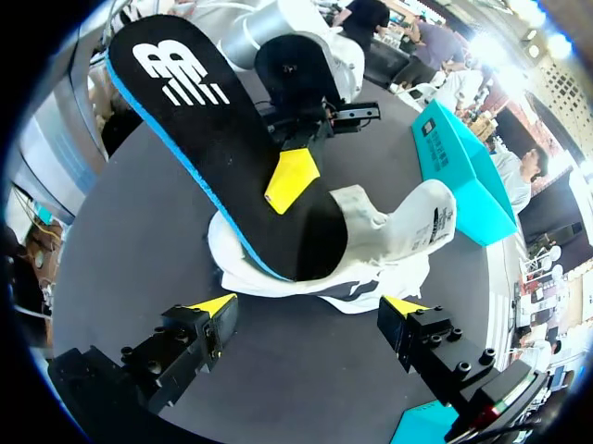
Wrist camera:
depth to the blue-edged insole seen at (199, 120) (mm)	66
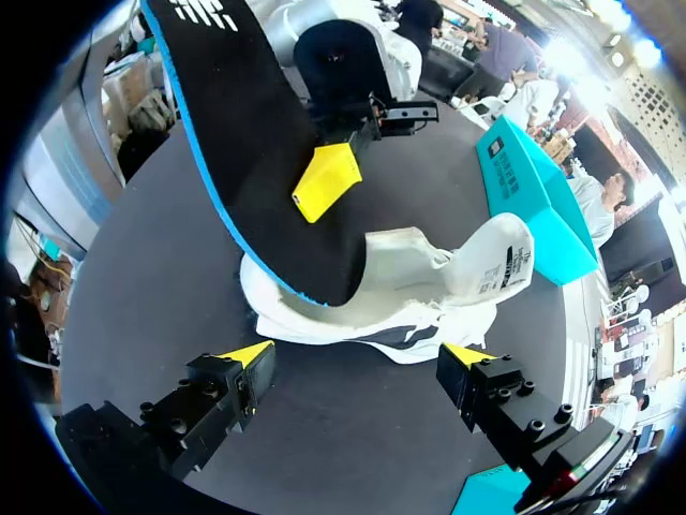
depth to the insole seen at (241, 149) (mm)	67
